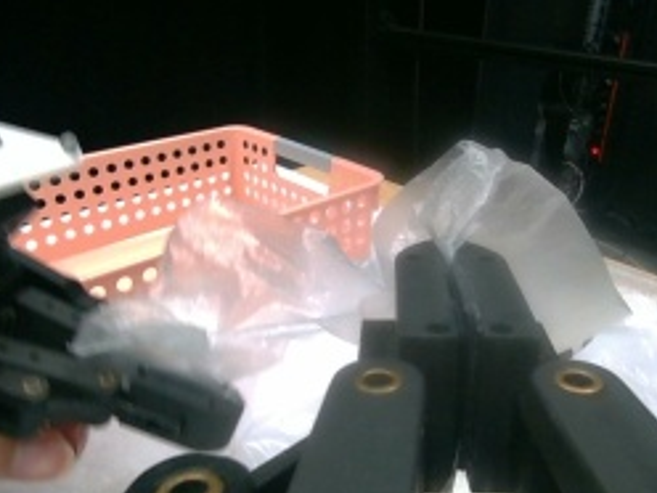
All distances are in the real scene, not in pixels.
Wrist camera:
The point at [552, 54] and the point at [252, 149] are 770 mm apart.
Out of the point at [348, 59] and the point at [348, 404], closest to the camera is the point at [348, 404].
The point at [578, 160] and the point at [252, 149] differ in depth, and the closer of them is the point at [252, 149].
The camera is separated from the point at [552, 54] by 1080 mm.
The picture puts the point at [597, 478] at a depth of 52 mm.
